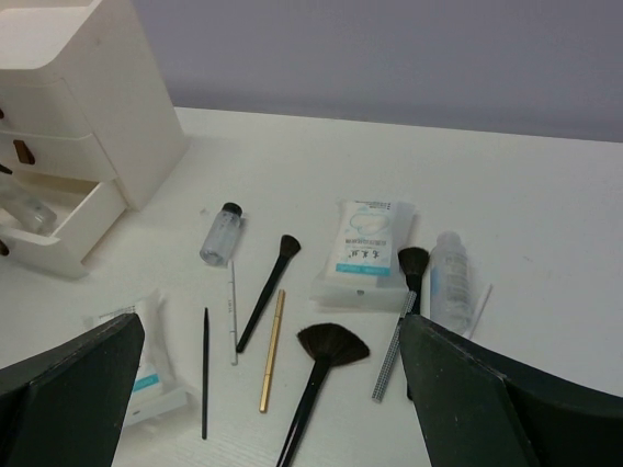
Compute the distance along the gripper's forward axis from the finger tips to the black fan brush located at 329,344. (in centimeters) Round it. 16
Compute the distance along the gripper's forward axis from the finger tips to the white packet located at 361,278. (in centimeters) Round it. 23
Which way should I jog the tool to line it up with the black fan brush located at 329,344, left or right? right
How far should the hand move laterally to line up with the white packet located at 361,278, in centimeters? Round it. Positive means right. +10
